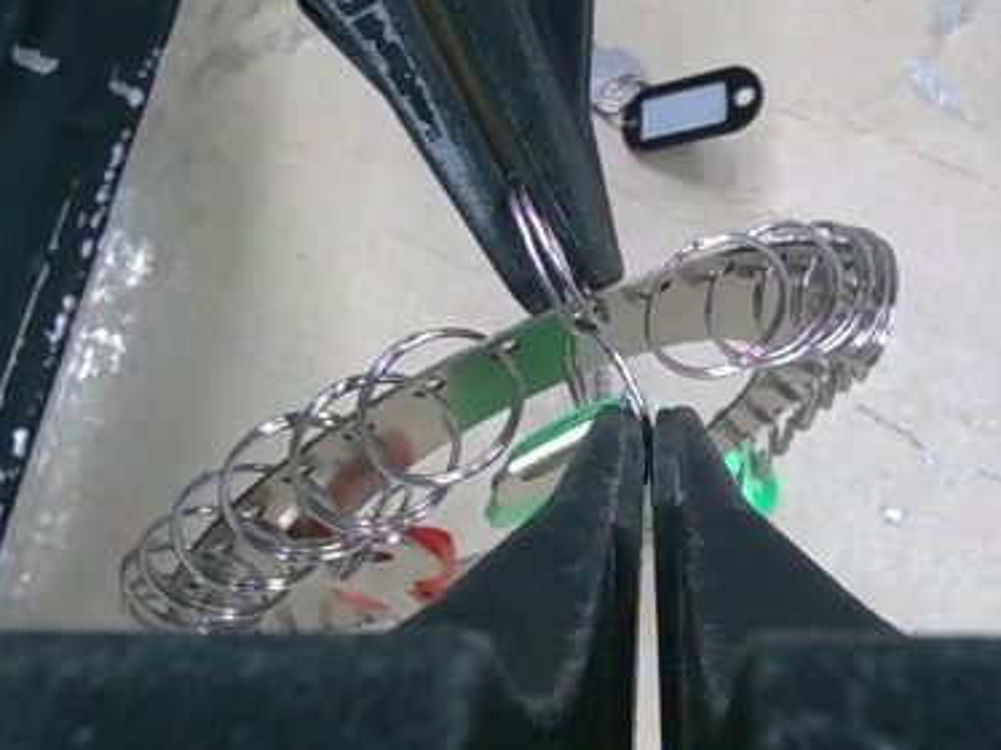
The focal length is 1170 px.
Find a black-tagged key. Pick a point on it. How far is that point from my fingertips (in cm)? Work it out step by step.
Where the fingertips would meet: at (648, 429), depth ≈ 15.0 cm
Black-tagged key: at (683, 103), depth ≈ 35.8 cm
Ahead = object depth - fingertip depth = 35.8 - 15.0 = 20.8 cm
Right of the fingertips ≈ 0.8 cm
Down from the fingertips ≈ -7.9 cm
Straight-line distance = √(ahead² + right² + down²) = √(20.8² + 0.8² + (-7.9)²) = 22.3 cm
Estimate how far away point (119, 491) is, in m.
0.294
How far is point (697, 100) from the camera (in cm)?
35.6
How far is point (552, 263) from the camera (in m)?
0.149
